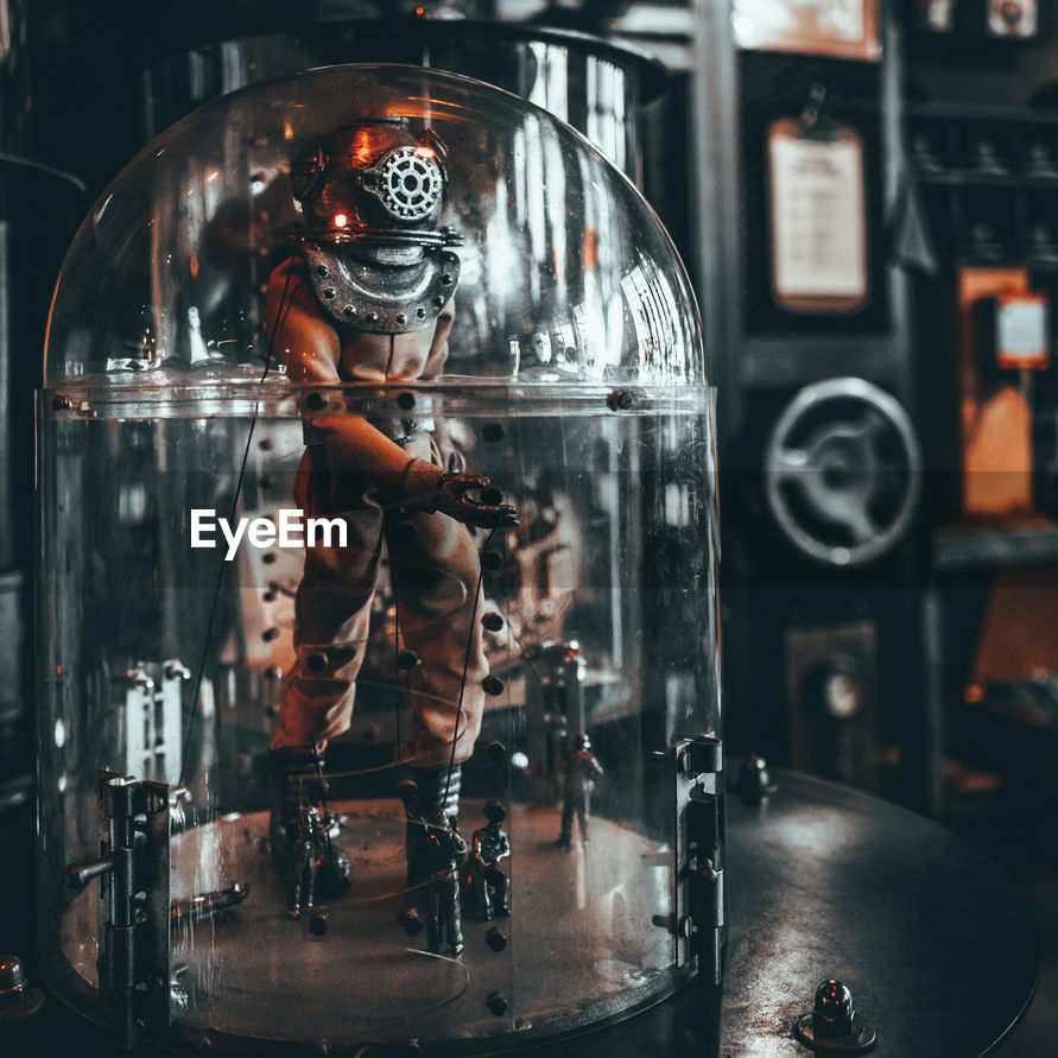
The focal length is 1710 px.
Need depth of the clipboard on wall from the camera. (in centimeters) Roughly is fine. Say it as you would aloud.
one hundred sixty-one centimetres

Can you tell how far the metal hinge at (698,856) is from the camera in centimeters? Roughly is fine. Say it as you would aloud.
seventy centimetres

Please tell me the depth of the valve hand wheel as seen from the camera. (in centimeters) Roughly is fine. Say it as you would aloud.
one hundred fifty-seven centimetres

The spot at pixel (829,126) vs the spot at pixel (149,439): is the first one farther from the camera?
yes

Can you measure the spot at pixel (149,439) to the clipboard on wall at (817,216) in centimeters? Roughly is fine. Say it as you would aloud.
one hundred four centimetres

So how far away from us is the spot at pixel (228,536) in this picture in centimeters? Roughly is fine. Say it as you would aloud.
seventy centimetres

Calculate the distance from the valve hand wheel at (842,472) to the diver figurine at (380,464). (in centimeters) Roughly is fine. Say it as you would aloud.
ninety-nine centimetres

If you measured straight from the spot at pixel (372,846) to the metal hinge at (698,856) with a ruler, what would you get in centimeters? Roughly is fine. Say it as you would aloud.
fourteen centimetres

